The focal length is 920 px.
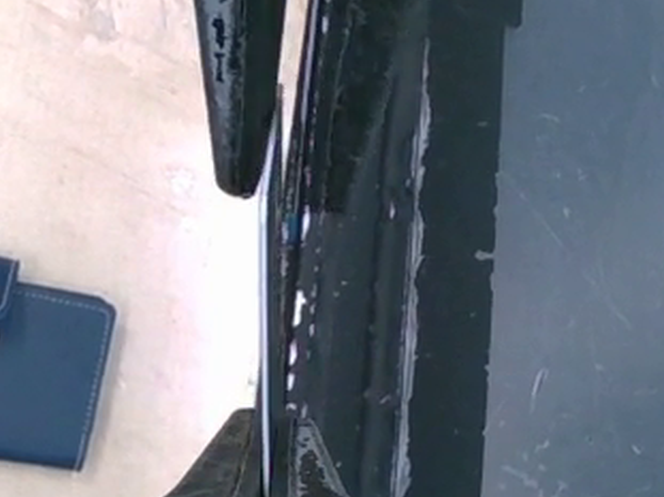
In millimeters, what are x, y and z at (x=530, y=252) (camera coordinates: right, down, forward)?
(111, 3, 518)

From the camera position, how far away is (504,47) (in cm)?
54.6

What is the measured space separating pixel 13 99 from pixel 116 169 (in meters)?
0.057

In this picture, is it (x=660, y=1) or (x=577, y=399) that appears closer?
(x=577, y=399)

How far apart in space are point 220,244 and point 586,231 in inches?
8.64

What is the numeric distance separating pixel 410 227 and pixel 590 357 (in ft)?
0.424

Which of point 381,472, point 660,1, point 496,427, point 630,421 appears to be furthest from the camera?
point 660,1

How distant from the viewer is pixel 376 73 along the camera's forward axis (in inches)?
4.43

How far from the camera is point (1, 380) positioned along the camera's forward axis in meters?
0.387

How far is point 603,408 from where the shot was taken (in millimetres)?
512

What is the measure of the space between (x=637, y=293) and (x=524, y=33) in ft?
0.555

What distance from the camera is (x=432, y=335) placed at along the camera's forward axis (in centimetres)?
48.1

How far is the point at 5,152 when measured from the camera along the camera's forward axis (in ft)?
1.388

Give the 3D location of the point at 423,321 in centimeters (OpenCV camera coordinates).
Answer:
(4.8, 3.8, 48.1)

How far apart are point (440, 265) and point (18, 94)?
23.0 cm

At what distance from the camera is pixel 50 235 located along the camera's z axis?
0.423m

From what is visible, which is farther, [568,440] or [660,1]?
[660,1]

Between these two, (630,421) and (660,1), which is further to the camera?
(660,1)

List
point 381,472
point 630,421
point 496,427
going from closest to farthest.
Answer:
point 381,472 < point 496,427 < point 630,421

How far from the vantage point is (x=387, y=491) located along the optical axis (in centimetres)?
45.2

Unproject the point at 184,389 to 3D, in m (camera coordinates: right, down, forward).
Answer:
(-0.070, 0.067, 0.430)

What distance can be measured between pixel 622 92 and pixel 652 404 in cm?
19.2

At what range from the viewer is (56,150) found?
1.420ft
